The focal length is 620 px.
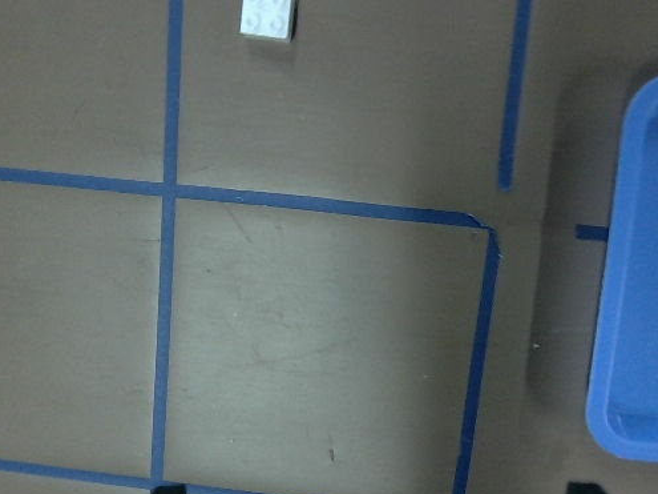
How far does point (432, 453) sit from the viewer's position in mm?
477

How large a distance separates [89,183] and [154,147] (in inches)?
2.25

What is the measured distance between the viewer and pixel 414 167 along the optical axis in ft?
1.469

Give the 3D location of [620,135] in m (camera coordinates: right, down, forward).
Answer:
(0.204, -0.078, 0.434)

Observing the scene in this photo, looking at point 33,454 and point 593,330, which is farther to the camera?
point 33,454

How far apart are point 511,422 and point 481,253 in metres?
0.134

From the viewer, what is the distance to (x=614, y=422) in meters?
0.446

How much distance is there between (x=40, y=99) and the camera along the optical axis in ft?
1.501

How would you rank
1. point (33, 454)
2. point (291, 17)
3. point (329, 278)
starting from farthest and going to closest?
point (33, 454), point (329, 278), point (291, 17)

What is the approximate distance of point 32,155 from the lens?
463 millimetres

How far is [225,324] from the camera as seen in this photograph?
1.551ft

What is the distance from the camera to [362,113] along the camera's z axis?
445mm

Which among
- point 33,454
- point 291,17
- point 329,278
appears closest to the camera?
point 291,17

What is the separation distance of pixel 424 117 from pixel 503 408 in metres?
0.226

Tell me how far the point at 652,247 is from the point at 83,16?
17.31 inches

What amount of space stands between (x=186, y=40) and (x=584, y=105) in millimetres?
284

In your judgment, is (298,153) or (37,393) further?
(37,393)

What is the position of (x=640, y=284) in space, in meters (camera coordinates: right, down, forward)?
(0.226, 0.027, 0.446)

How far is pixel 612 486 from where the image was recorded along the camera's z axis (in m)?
0.472

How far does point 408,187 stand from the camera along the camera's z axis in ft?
1.476

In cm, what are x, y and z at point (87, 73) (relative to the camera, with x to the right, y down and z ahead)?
(-17.6, -12.5, 45.3)

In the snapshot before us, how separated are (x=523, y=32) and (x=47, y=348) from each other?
0.426 m
